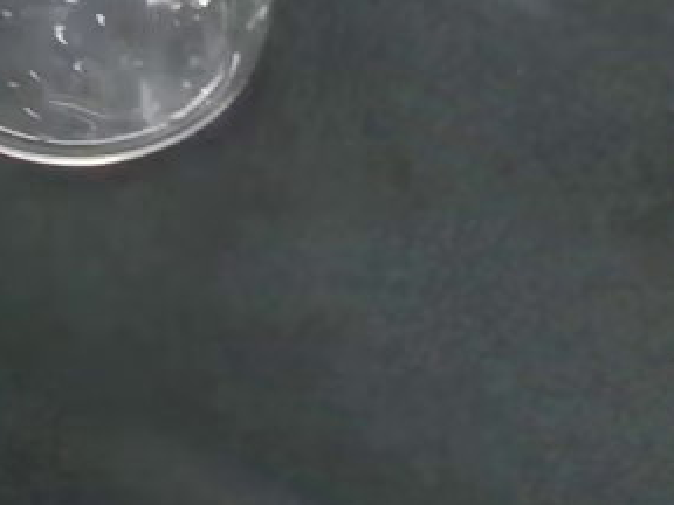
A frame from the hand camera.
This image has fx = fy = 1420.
[request] Tell me how far into the scene the point at (50, 141) sits, measured from the camera. Report lengths in inches. Just the number.
[reply] 9.1
[request] Depth of the point at (616, 160) from the viewer? Report lengths in inches. Just the number.
[reply] 9.8
[request] The point at (38, 256) is how far from the camera? Report lengths in inches. Just the number.
[reply] 8.8
[request] What's the z-distance of the point at (40, 71) from the camera? Report lengths in inches. Just the number.
[reply] 9.3
